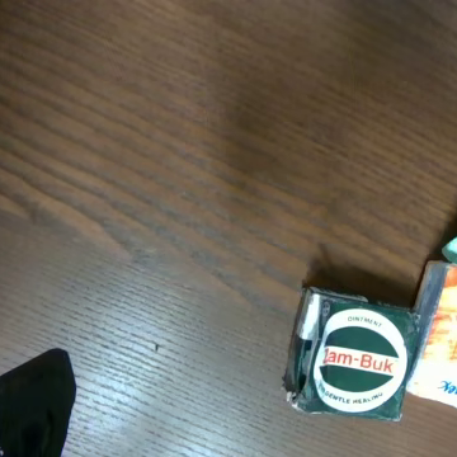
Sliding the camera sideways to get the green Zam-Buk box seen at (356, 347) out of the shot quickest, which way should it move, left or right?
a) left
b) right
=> a) left
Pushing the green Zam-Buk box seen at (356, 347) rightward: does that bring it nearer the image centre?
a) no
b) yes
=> a) no
